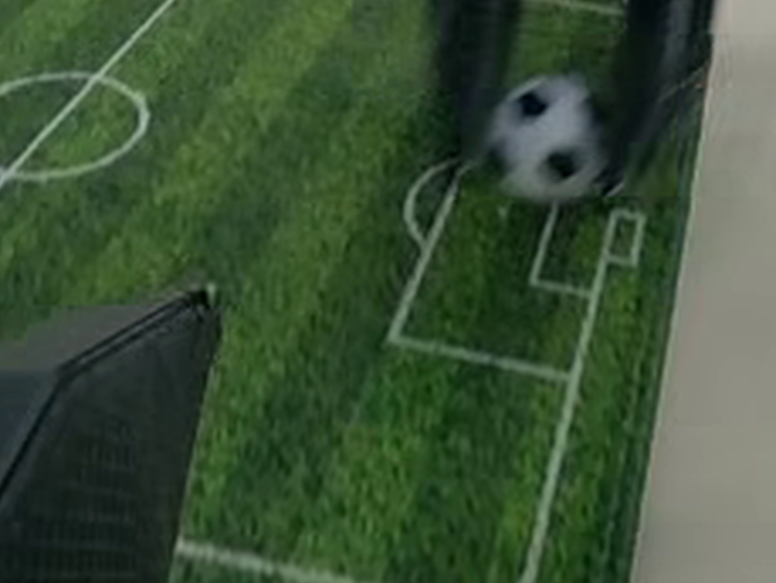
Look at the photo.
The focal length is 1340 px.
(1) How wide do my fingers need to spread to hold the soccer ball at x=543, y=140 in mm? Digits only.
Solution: 19
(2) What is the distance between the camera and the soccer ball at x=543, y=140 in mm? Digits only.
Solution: 232
